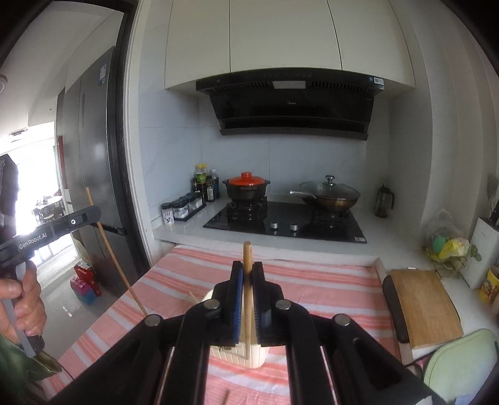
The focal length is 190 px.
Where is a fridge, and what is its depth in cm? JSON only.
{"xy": [90, 145], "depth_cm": 77.8}
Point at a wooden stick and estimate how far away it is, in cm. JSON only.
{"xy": [246, 249], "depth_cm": 13.0}
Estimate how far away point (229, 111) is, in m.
0.973
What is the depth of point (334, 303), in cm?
49.6
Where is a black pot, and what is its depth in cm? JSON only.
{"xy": [238, 193], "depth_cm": 95.1}
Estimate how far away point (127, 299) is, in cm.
51.2
